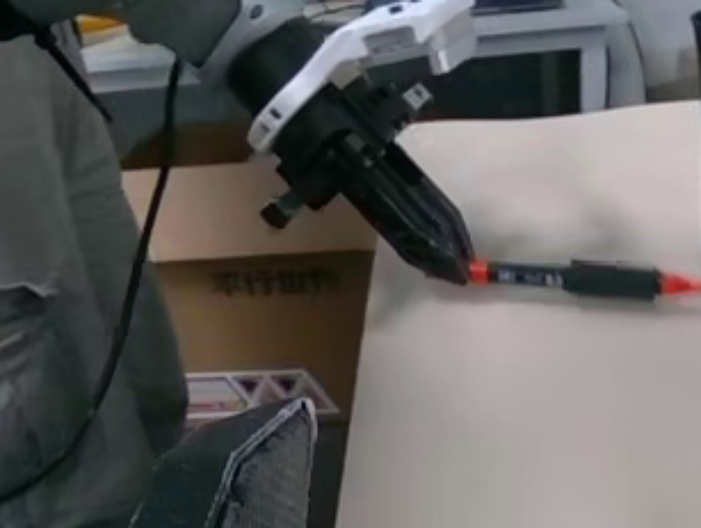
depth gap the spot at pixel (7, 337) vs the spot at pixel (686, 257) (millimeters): 282
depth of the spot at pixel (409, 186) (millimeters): 439
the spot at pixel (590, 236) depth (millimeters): 474
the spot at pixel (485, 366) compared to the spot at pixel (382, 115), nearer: spot at pixel (485, 366)
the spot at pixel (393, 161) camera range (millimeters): 438
